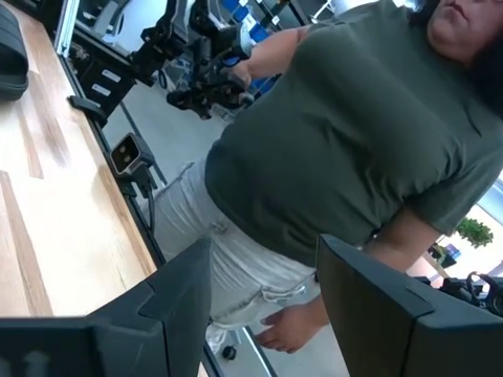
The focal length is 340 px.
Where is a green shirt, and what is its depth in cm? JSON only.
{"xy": [371, 136], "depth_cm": 48.3}
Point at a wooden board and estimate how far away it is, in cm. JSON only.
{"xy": [20, 245], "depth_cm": 25.3}
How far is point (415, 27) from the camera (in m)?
0.52
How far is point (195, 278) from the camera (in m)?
0.08
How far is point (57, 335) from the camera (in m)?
0.04
